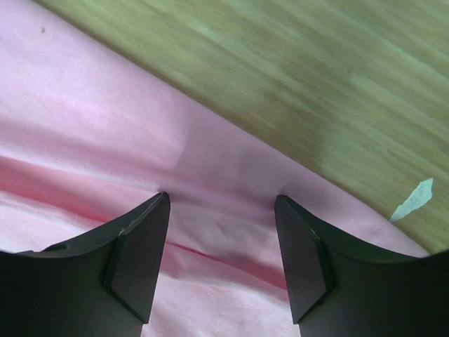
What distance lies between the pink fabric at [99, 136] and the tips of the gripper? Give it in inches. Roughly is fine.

3 inches

